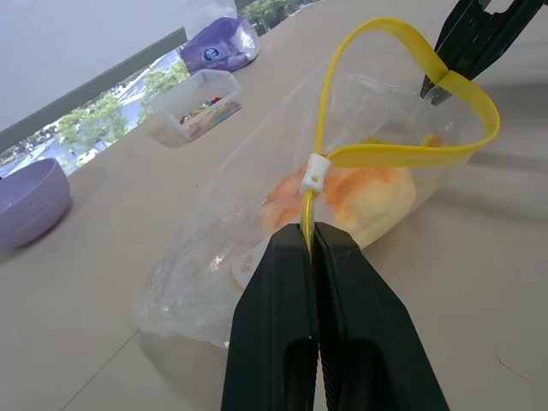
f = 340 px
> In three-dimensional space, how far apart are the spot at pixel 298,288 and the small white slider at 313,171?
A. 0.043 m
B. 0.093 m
A
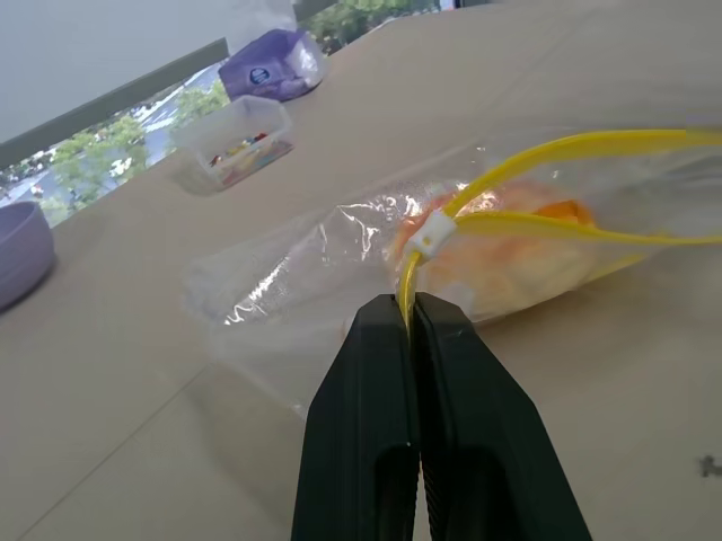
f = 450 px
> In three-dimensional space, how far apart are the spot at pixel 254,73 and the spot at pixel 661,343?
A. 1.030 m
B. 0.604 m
B
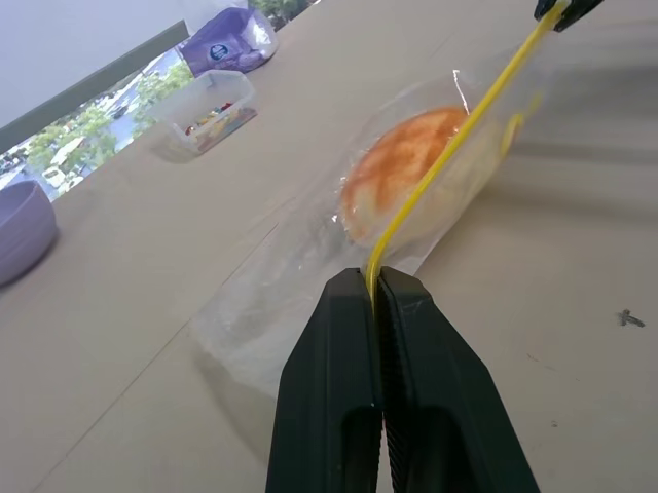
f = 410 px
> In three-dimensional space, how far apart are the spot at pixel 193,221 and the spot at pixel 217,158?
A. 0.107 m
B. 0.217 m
A
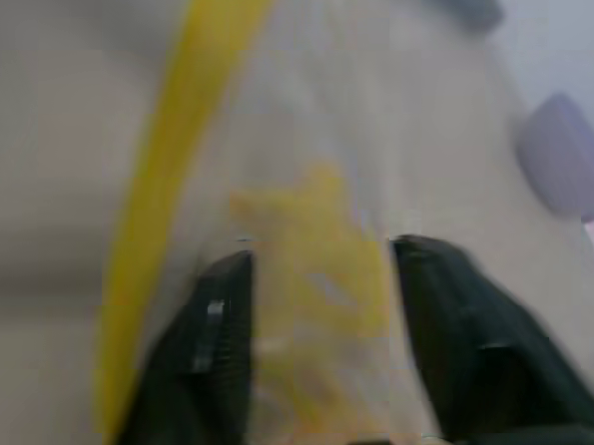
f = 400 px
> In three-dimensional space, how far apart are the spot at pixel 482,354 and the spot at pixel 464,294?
0.010 m
